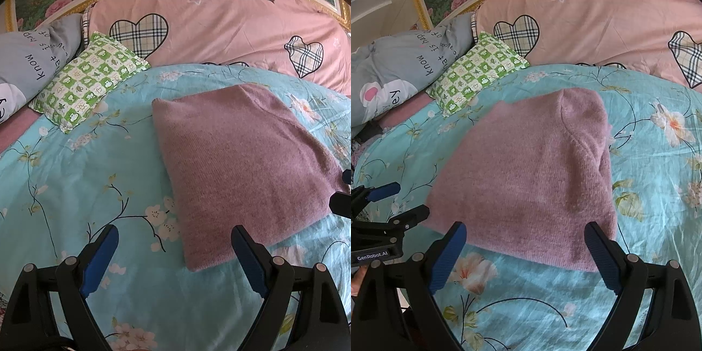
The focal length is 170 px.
1. Please determine whether the green pillow at (88, 78) is closer to the camera than the sweater at (242, 172).
nope
2. Need depth of the blue quilt at (75, 186) from the camera. Tell me briefly.
Looks like 23.2 cm.
3. Need to know how much deeper the point at (108, 64) is than the point at (296, 172). Tell me briefly.
25.6 cm behind.
4. From the camera's point of view, which is nearer: the point at (67, 133) or the point at (90, 300)? Answer in a sentence.
That would be the point at (90, 300).
5. Say the depth of the point at (84, 178). Tell me briefly.
Somewhere near 24.4 cm.
6. From the blue quilt at (75, 186), how far is the point at (45, 222)? Answer in a sentence.
The distance is about 7.8 cm.
7. Is the point at (45, 222) nearer than 38 cm to the camera or not?
yep
8. i need the depth for the point at (128, 132)
Answer in a sentence.
It's 31.4 cm away.
